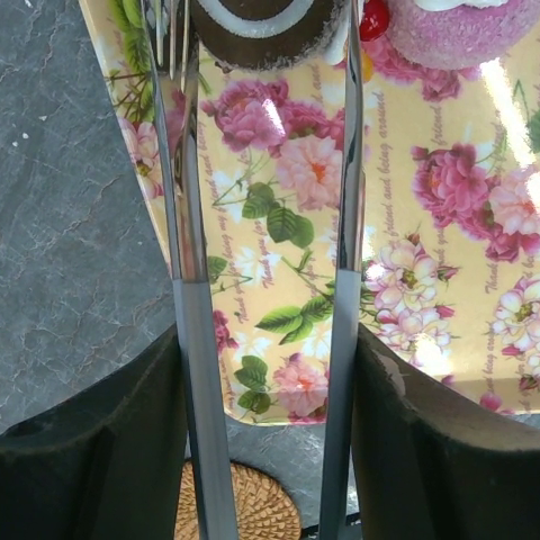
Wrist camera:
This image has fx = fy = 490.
Prompt: Moving sideways, through which edge could the pink cake at pixel (453, 38) leave the frame only after the longer trip: left or right?
Response: left

Prompt: To drag the pink cake at pixel (453, 38) toward the middle of the image, which side of it do you hold, left or right?
Response: left

